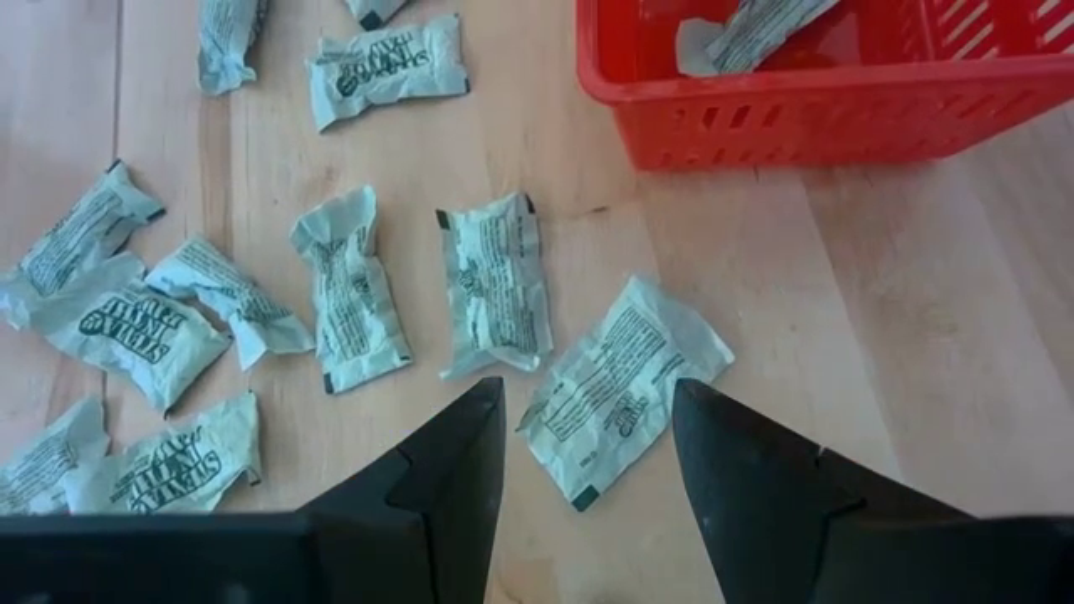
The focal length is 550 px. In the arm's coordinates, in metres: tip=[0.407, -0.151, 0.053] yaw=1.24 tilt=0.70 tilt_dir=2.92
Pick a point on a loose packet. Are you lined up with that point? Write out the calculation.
Loose packet: pixel (620, 385)
Going straight down, the gripper lands at: (594, 427)
Offset right in the image ≈ 0.008 m
Offset up in the image ≈ 0.011 m
Image right, in the arm's axes = (cos(yaw), sin(yaw)) = (cos(1.24), sin(1.24)) = (0.325, 0.946)
Image up, in the arm's axes = (-sin(yaw), cos(yaw)) = (-0.946, 0.325)
Move = offset right × image right + offset up × image up = 0.008 × (0.325, 0.946) + 0.011 × (-0.946, 0.325) = (-0.008, 0.011) m
Goal = tip + move = (0.407, -0.151) + (-0.008, 0.011) = (0.399, -0.140) m
Distance to move = √((-0.008)² + 0.011²) = 0.014 m
Lined up (within 0.02 m)? 0.014 < 0.02, so yes
